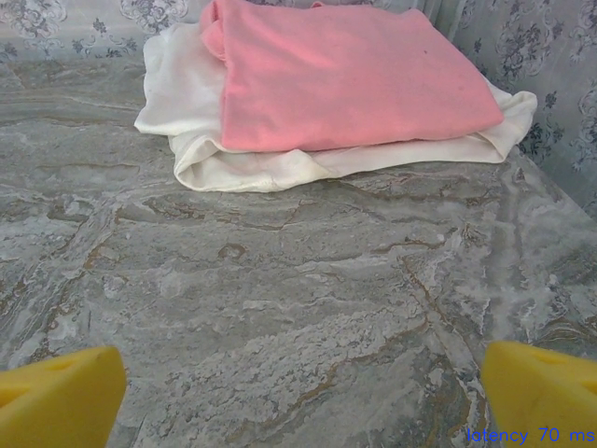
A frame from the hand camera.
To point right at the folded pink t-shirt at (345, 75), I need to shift 4 cm to the right and 6 cm up.
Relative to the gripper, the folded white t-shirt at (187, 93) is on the left.
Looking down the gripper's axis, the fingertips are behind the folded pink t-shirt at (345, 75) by 23 cm.
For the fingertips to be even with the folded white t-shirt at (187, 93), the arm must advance 23 cm.
